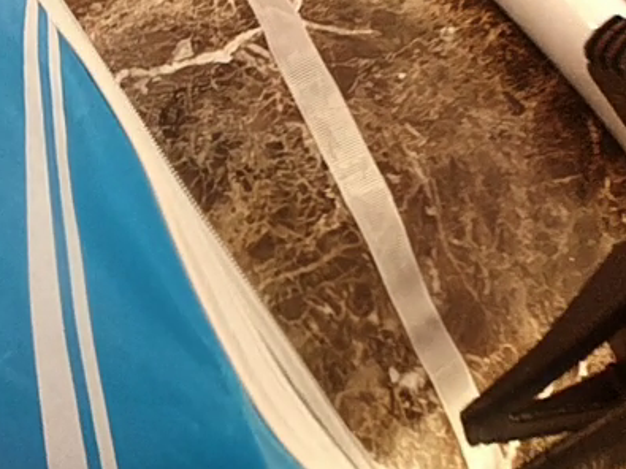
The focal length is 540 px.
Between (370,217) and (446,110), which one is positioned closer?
(370,217)

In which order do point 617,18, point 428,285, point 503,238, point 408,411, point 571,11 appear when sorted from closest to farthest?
point 617,18, point 408,411, point 428,285, point 503,238, point 571,11

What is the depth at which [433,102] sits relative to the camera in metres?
0.269

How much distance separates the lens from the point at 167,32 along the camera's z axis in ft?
0.716

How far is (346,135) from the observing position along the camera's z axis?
239 millimetres

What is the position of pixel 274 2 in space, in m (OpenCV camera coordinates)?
(-0.018, -0.113, 0.247)

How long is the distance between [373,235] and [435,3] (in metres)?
0.160

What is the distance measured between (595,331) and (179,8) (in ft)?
0.682

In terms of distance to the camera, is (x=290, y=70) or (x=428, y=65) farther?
(x=428, y=65)

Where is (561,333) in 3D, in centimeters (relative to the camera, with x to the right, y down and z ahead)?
(7.5, 2.8, 15.0)

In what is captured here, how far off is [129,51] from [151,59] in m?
0.010

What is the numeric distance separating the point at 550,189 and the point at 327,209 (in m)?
0.146

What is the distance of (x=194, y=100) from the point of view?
213mm

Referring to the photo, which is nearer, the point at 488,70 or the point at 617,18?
the point at 617,18

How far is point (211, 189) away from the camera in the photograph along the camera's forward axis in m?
0.205

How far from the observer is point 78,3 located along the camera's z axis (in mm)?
205

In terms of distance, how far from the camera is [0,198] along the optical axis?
151 millimetres

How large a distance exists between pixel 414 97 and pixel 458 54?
53 mm

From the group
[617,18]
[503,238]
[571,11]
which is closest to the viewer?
[617,18]

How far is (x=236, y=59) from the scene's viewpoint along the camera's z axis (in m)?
0.228

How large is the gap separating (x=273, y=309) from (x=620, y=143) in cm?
27.9

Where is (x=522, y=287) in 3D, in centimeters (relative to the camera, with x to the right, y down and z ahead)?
(10.5, 2.5, 25.7)

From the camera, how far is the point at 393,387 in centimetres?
21.2
